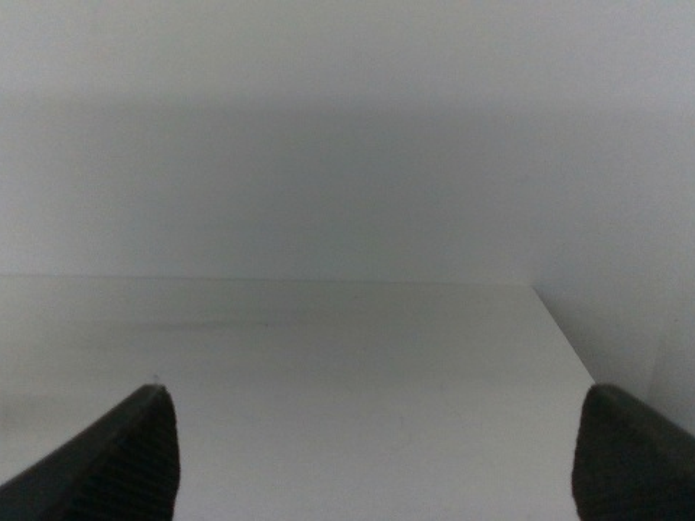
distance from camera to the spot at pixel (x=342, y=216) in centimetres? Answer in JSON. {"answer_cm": 64.8}
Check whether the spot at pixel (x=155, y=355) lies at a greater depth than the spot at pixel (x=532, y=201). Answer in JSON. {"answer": false}
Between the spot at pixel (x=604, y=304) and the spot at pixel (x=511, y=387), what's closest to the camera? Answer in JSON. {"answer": "spot at pixel (x=511, y=387)"}
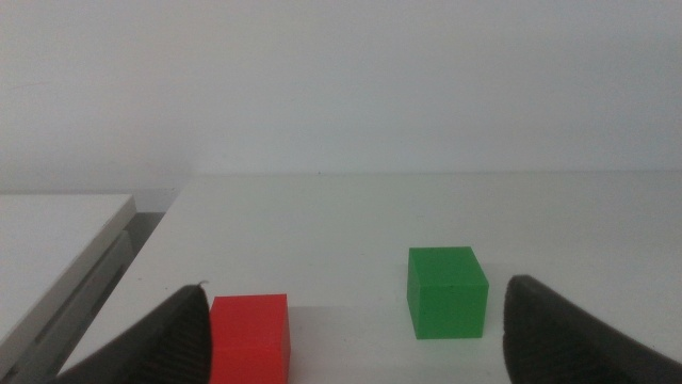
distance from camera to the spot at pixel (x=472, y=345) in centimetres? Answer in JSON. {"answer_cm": 37.1}
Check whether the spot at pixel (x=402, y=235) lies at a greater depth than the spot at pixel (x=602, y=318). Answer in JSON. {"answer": true}
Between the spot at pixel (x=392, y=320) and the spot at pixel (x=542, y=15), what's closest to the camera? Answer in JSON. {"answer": "spot at pixel (x=392, y=320)"}
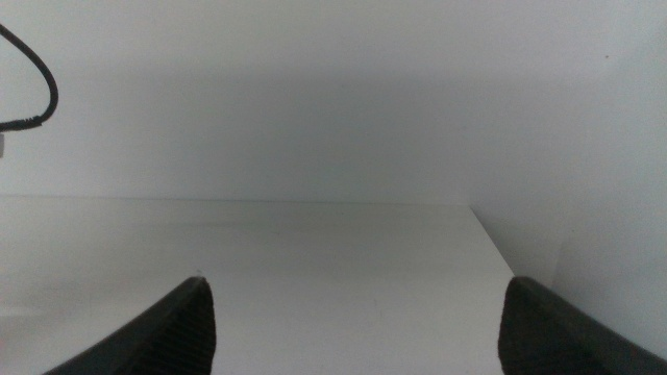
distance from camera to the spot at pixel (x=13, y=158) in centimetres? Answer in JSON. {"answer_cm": 64.2}
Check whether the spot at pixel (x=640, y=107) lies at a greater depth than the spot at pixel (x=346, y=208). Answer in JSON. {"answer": false}
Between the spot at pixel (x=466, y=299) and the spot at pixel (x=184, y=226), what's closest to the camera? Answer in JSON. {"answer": "spot at pixel (x=466, y=299)"}
